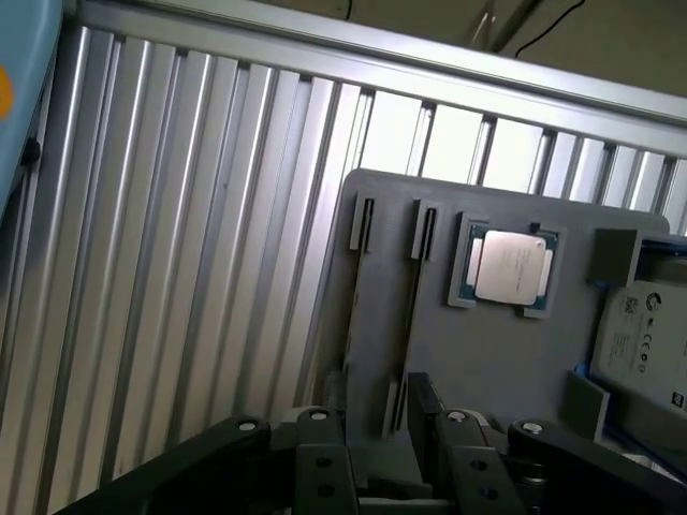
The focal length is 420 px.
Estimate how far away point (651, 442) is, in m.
0.210
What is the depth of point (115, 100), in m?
0.267
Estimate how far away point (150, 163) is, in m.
0.270
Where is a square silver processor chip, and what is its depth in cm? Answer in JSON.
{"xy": [511, 260], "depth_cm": 25.2}
